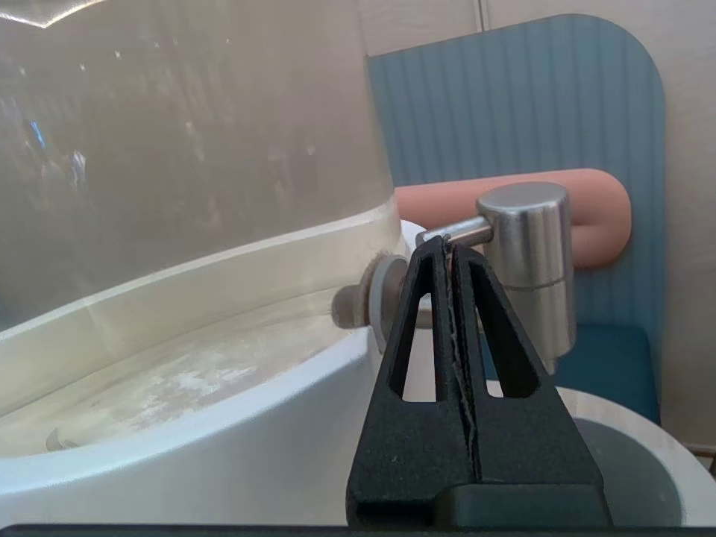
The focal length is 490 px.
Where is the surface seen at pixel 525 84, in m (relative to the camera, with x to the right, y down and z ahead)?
(0.337, -0.368, 0.949)

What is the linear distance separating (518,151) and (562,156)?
0.090 metres

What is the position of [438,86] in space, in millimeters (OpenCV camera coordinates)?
(173, -389, 1029)

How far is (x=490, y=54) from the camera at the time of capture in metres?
0.958

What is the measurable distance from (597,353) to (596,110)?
49.4 cm

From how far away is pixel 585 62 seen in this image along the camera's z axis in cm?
88.6

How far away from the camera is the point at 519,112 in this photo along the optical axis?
3.200 ft

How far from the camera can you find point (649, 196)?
0.929m

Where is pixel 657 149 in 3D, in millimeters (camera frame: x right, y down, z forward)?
(580, -231, 891)

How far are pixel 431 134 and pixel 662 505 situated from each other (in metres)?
0.884

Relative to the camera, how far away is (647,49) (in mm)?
842

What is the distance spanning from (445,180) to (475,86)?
212mm

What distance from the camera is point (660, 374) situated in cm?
107.5

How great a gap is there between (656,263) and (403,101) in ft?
2.130

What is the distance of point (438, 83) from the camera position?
1.028 meters

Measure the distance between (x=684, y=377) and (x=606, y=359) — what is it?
0.897 ft

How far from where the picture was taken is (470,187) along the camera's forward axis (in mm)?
1060

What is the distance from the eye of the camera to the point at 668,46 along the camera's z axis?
828 millimetres
